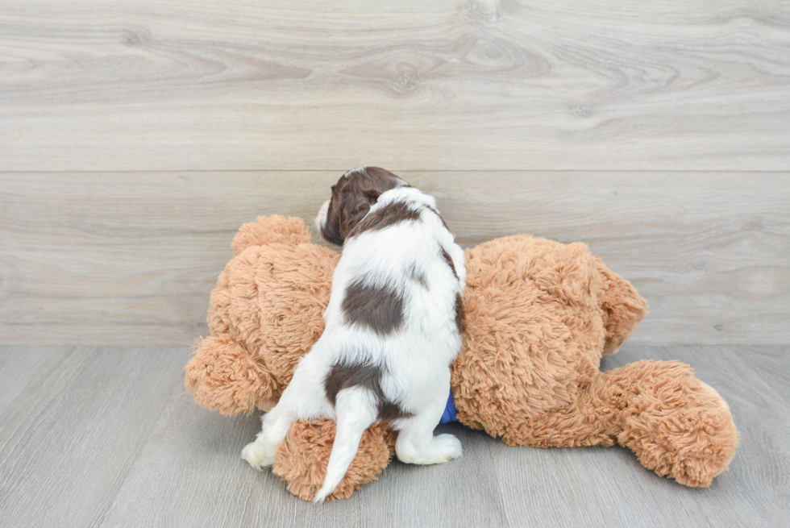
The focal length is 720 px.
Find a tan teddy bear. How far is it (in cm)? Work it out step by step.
Location: (492, 365)
Edge pixels: (209, 321), (717, 393)
Apparent size = sqrt((717 - 209)**2 + (393 - 321)**2) = 513 px
Actual size ~ 47.9 cm
Depth = focal length * actual size / apparent size = 720 * 47.9 / 513 = 67.2 cm
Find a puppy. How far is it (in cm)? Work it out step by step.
Location: (380, 326)
Edge pixels: (322, 500), (406, 184)
Apparent size = sqrt((406 - 322)**2 + (500 - 184)**2) = 327 px
Actual size ~ 27.9 cm
Depth = focal length * actual size / apparent size = 720 * 27.9 / 327 = 61.4 cm
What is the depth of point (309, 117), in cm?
78.4
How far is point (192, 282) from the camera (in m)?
0.85
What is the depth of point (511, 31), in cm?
76.1
